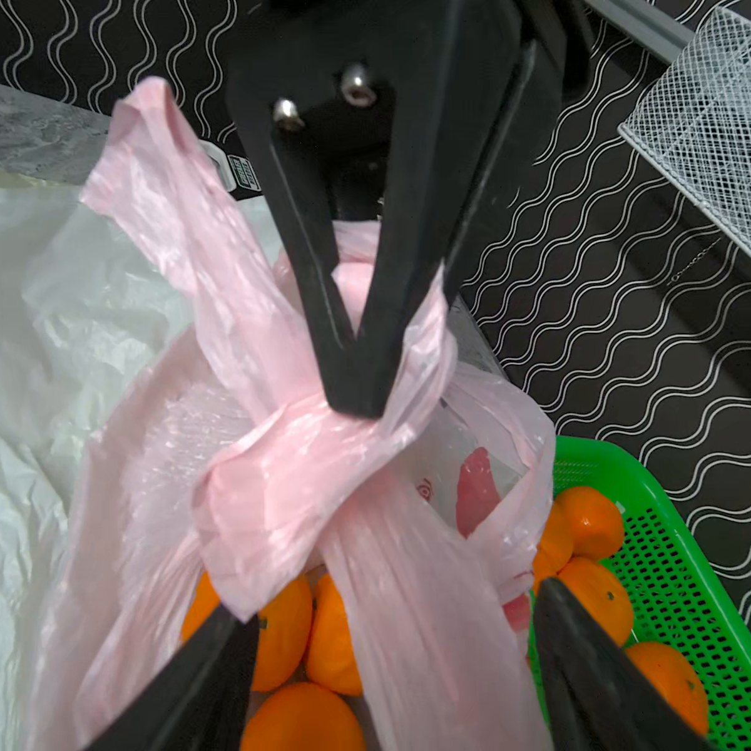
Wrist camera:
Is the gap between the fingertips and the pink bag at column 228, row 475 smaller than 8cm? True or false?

true

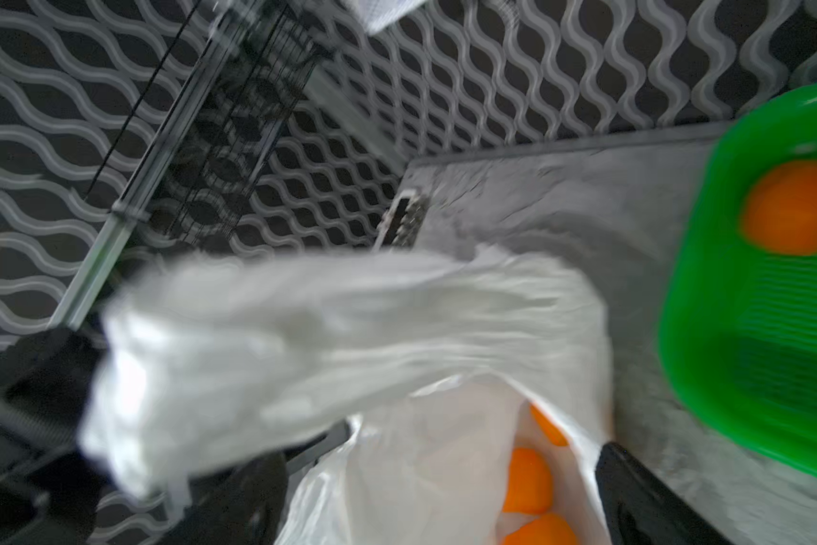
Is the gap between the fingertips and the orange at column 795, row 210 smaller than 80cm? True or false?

true

